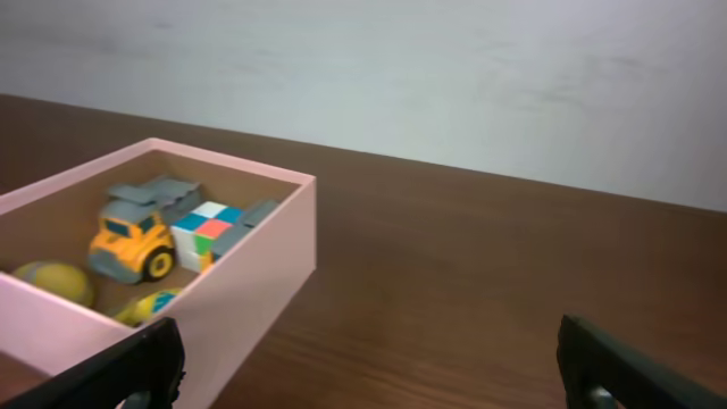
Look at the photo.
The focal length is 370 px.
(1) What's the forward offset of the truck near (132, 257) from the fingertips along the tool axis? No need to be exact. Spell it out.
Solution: Nineteen centimetres.
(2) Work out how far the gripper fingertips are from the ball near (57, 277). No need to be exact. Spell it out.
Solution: Twenty-eight centimetres.
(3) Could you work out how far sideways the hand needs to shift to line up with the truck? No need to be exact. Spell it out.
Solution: Left twenty centimetres.
